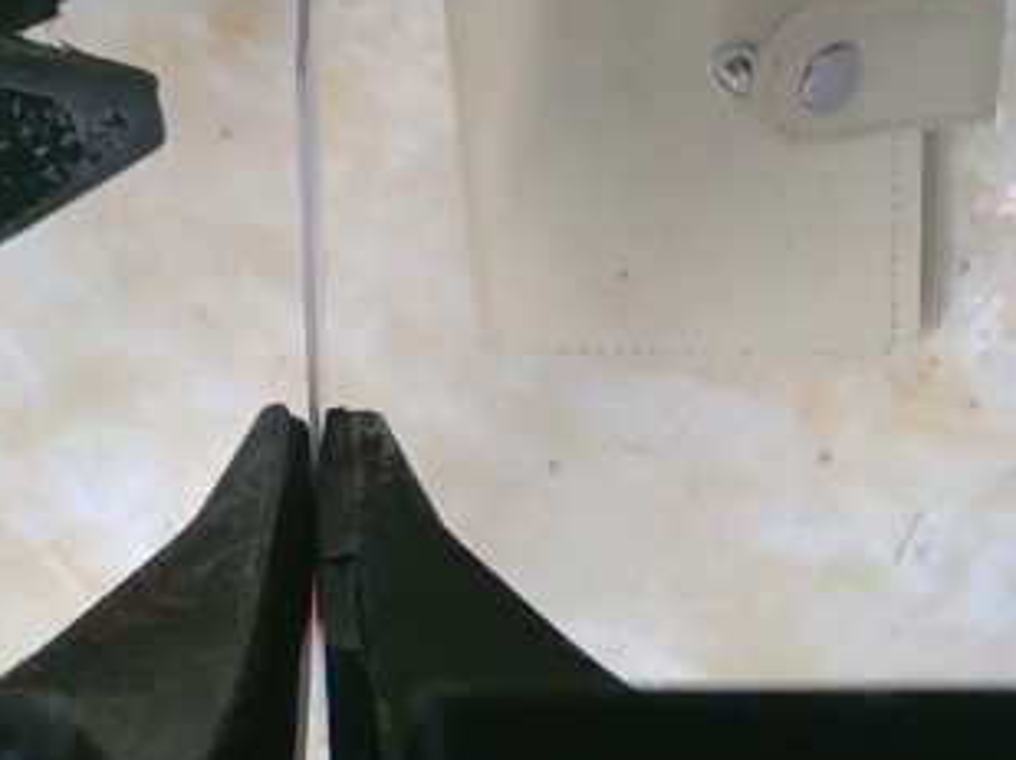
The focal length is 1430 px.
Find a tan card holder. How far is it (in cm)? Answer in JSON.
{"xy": [718, 67], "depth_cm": 22.2}
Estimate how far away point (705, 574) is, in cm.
27.8
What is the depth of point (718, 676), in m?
0.286
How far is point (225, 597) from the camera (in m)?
0.092
